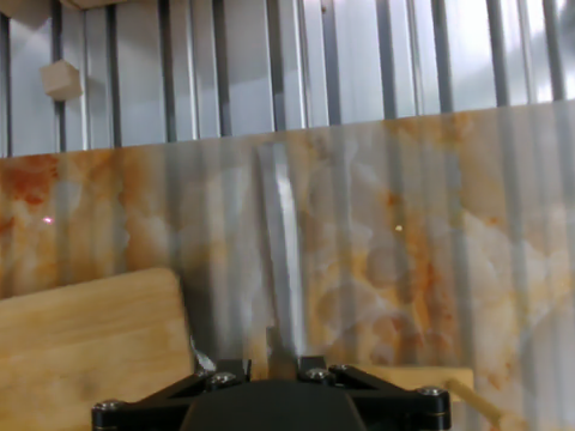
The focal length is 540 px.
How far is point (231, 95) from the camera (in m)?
0.40
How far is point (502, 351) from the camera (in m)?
0.38
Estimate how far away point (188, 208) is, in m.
0.39
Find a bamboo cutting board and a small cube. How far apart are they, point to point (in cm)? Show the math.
Bamboo cutting board: at (8, 364), depth ≈ 36.6 cm
Small cube: at (61, 83), depth ≈ 38.2 cm
Gap in the image plane ≈ 19.6 cm
Depth gap = 38.2 − 36.6 = 1.6 cm
Total distance = √(gap in the image plane² + depth gap²) = √(19.6² + 1.6²) = 19.7 cm
